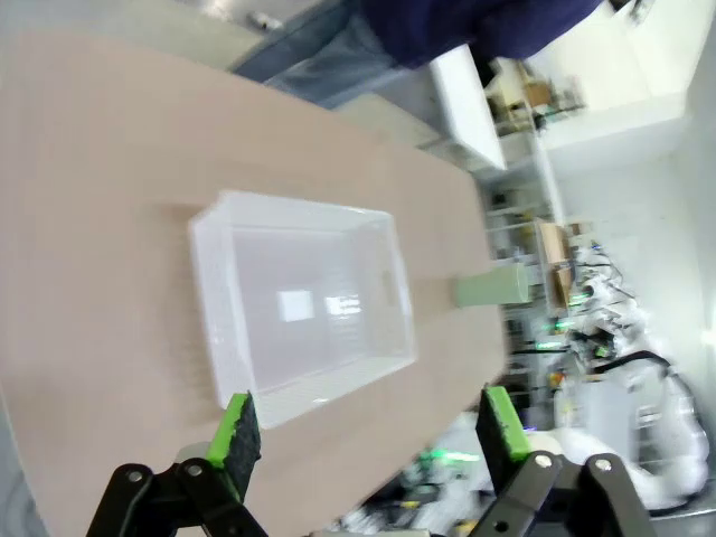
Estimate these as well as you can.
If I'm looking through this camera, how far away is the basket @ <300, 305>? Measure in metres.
Estimated at 0.494 m.

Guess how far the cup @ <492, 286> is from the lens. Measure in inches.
I'd estimate 32.5 in.

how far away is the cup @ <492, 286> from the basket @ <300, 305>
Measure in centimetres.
~48.7 cm

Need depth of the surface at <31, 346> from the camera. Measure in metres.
0.243 m from the camera.

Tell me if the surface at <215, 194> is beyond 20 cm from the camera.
Yes

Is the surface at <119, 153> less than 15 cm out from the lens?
No

